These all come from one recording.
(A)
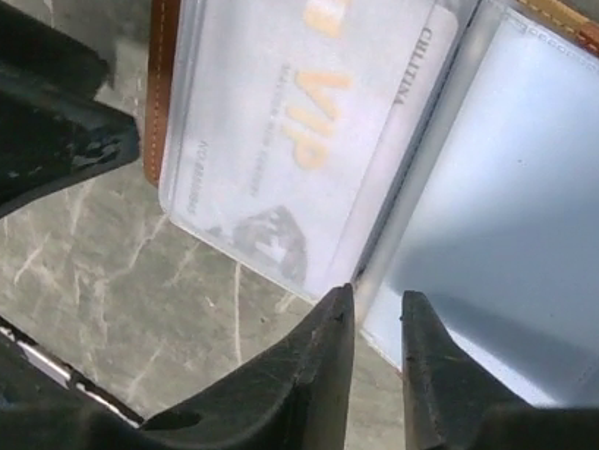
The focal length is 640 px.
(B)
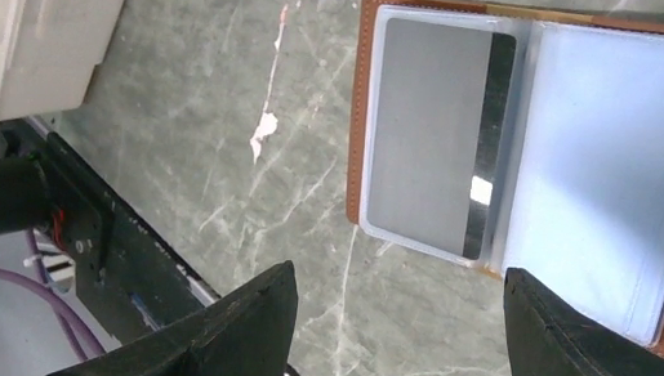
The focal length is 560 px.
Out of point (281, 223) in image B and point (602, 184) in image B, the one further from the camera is point (281, 223) in image B.
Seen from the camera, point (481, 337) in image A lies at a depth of fourteen centimetres.
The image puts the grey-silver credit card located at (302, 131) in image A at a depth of fifteen centimetres.
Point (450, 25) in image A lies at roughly twelve centimetres from the camera.
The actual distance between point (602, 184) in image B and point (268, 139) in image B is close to nineteen centimetres.
